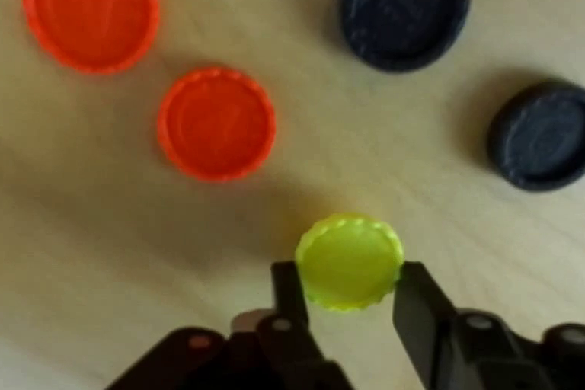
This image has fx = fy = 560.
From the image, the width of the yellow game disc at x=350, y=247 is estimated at 0.030 meters.
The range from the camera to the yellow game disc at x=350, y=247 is 0.157 meters.
